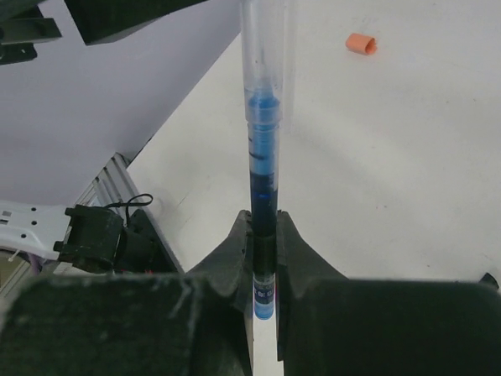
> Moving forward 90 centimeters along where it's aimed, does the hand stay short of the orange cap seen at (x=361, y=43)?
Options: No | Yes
No
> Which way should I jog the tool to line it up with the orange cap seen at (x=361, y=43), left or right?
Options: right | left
right
